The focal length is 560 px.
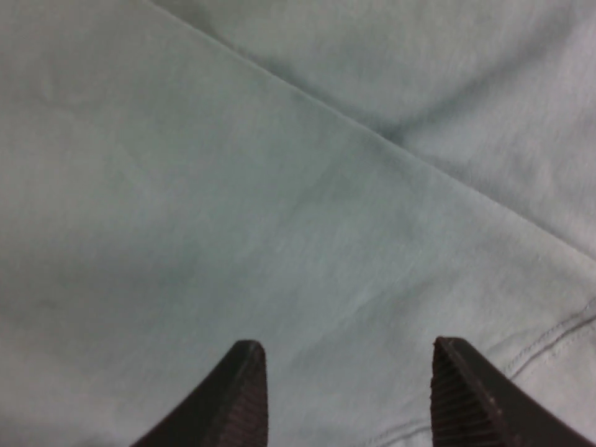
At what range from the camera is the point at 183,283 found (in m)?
0.215

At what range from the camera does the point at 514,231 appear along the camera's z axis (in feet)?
0.621

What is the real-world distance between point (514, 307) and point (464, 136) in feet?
0.204

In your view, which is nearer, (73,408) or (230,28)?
(230,28)

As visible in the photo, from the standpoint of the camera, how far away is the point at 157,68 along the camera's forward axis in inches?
7.96

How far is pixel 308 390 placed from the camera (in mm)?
213

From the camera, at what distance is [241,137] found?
201 mm

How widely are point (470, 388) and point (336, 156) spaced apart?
11.9 cm

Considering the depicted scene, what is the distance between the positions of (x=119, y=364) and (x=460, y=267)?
0.448 ft

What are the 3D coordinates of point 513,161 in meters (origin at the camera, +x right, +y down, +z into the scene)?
(0.072, -0.021, 0.186)

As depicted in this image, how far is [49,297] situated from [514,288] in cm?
17.5

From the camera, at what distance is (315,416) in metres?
0.214

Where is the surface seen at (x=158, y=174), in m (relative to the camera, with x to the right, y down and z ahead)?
(-0.051, -0.018, 0.209)

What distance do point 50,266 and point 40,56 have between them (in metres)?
0.078

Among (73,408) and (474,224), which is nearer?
(474,224)

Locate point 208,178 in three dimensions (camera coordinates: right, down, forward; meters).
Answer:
(-0.032, -0.016, 0.206)

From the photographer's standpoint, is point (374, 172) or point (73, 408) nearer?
point (374, 172)

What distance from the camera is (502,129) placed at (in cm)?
18.5

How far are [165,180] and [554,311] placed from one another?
14.6 cm

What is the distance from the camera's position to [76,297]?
0.224 meters

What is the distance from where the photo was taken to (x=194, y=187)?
20.8 cm
